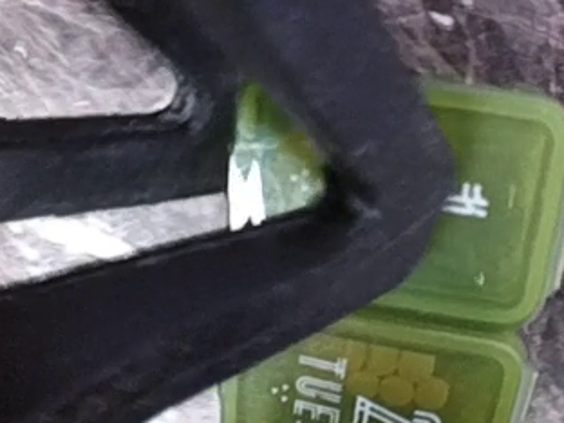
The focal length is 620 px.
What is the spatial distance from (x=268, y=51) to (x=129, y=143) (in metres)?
0.044

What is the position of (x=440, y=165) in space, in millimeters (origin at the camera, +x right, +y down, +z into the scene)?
(15, -4, 59)

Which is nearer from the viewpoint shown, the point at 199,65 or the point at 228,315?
the point at 228,315

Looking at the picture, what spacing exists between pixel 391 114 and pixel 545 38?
5.9 centimetres

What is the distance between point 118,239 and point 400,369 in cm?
6.1

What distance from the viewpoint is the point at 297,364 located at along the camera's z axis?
79 millimetres

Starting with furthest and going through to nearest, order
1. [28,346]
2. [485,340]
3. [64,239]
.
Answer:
[64,239]
[485,340]
[28,346]

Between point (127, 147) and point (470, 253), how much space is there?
0.043 m

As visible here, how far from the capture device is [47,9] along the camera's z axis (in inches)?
4.08

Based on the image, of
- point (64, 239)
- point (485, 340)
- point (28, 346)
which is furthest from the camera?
point (64, 239)

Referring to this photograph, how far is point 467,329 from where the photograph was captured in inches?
2.81

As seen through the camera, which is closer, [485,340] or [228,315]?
[228,315]

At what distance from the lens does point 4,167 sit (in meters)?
0.067

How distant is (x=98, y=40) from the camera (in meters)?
0.103

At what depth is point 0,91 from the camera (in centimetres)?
10.9

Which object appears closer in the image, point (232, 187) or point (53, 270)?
point (232, 187)

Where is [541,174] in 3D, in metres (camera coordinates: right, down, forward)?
(0.028, -0.004, 0.064)

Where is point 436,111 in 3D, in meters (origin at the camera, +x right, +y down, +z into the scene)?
(0.017, -0.011, 0.066)

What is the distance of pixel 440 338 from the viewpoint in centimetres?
7.2

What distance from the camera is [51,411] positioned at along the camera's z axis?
34 millimetres

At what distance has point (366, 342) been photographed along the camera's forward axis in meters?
0.075

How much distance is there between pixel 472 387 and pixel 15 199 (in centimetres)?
6.0

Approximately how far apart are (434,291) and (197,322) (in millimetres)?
36
